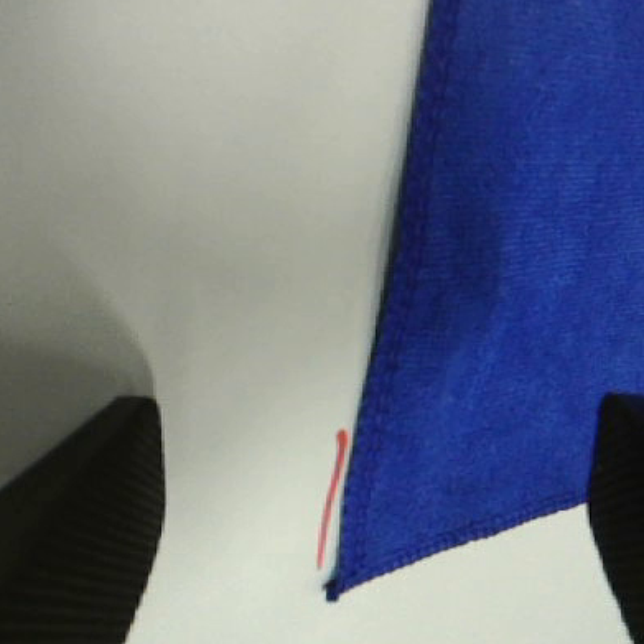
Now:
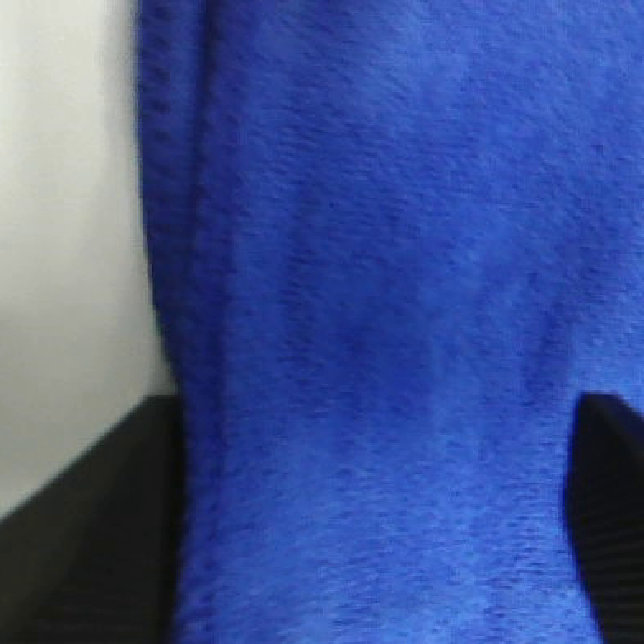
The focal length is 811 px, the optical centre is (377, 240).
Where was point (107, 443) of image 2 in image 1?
on the gripper
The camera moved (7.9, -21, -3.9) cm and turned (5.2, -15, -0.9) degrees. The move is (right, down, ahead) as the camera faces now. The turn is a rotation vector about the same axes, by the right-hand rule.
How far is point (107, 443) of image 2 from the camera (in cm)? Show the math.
Same point in image 1: it moves with the camera, so can't triangulate
Depth ≈ 10.0 cm
